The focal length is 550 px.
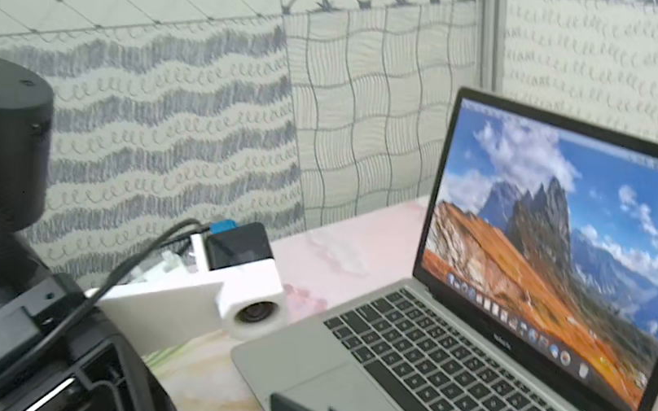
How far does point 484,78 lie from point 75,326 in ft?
2.550

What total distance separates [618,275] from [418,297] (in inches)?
9.23

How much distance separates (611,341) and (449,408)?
0.464ft

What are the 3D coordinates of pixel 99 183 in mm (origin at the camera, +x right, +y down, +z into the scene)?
(-261, -19, 712)

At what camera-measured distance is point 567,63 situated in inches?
29.41

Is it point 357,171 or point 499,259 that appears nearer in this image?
point 499,259

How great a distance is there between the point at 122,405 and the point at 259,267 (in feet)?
0.273

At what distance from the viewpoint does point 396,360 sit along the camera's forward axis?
49.9 cm

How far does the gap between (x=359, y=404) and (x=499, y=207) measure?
0.707 ft

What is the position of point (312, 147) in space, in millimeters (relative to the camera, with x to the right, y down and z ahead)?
(-15, -73, 809)

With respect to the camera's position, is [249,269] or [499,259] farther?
[499,259]

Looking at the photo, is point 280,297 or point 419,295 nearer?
point 280,297

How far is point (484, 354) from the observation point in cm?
48.7

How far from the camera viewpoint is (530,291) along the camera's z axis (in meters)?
0.467

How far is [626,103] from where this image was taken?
666 millimetres

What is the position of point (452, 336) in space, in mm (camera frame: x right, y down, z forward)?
(124, 121, 517)

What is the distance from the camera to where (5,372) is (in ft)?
0.731

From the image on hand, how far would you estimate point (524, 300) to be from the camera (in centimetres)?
47.4

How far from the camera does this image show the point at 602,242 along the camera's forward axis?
0.409 metres

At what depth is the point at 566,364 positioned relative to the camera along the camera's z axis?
1.406 ft

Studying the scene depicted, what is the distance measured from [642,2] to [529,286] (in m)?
0.381

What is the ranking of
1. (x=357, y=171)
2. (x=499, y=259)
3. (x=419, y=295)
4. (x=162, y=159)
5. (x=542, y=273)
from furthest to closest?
(x=357, y=171) > (x=162, y=159) > (x=419, y=295) > (x=499, y=259) > (x=542, y=273)

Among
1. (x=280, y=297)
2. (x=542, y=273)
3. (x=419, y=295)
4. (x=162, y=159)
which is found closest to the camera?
(x=280, y=297)
